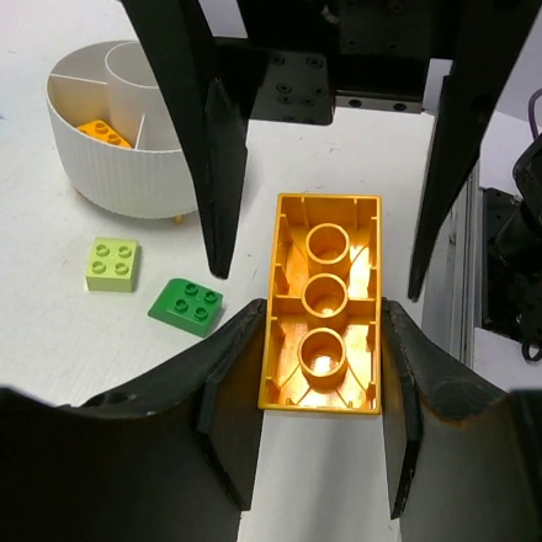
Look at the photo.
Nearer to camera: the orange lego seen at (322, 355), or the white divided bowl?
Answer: The orange lego.
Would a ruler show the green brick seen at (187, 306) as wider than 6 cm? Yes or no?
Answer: No.
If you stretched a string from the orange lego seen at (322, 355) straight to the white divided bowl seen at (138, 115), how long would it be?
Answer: 30.9 cm.
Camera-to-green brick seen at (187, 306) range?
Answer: 36.6 cm.
